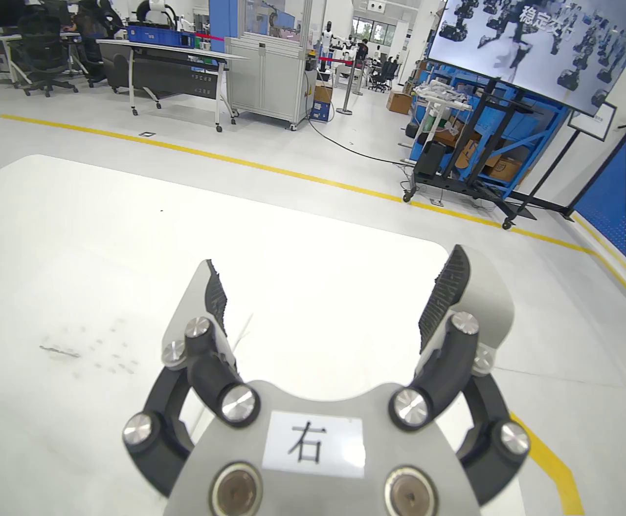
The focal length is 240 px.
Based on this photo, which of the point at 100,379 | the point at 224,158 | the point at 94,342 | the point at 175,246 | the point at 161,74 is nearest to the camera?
the point at 100,379

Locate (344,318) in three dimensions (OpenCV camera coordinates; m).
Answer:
(0.042, 0.106, 0.332)

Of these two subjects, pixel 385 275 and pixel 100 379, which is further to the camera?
pixel 385 275

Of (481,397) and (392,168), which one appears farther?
(392,168)

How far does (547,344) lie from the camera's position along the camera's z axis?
1095mm

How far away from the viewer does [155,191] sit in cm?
46.8

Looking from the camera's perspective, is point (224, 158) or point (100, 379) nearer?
point (100, 379)

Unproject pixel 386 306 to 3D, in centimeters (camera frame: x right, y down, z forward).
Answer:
(11.0, 9.5, 35.8)

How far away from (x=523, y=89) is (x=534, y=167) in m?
1.02

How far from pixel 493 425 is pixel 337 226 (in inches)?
16.86

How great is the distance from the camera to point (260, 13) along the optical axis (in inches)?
94.52

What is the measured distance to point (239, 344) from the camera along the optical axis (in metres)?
0.28

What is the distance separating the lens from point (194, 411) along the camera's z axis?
224mm

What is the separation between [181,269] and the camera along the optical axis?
0.34m

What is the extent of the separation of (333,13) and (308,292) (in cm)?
620.5

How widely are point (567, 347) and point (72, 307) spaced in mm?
1865

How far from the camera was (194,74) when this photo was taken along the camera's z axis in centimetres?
224.5

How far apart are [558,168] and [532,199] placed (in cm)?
34.5

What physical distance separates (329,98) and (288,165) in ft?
5.95

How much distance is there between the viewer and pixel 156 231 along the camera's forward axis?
38.8 cm

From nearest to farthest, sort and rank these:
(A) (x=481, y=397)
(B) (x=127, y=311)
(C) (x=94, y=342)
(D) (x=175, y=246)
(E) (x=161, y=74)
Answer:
(A) (x=481, y=397) < (C) (x=94, y=342) < (B) (x=127, y=311) < (D) (x=175, y=246) < (E) (x=161, y=74)

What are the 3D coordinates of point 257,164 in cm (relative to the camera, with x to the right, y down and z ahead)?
(-51.2, -72.4, 209.9)

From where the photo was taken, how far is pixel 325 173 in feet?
7.14
